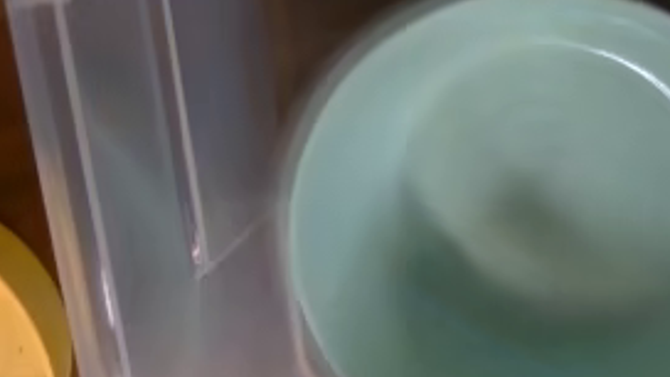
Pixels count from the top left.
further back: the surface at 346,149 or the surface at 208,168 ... The surface at 208,168.
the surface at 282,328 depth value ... 26.9 cm.
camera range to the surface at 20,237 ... 26.6 cm.
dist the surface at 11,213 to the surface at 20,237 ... 0.8 cm.
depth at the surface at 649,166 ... 21.0 cm.
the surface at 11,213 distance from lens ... 26.5 cm.
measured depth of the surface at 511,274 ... 22.1 cm.
